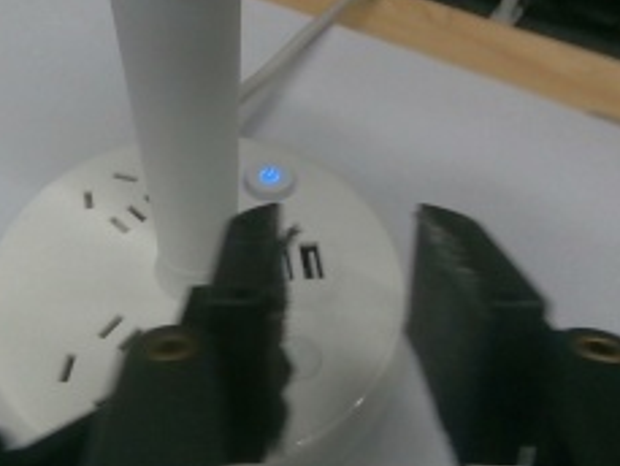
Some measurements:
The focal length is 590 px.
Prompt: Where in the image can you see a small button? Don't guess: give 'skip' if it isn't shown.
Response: [266, 180]

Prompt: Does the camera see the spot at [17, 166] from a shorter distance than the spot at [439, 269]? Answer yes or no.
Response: No

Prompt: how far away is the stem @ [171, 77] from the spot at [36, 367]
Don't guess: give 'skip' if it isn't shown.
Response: approx 8.1 cm

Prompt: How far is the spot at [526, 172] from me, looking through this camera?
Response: Around 24.9 cm.

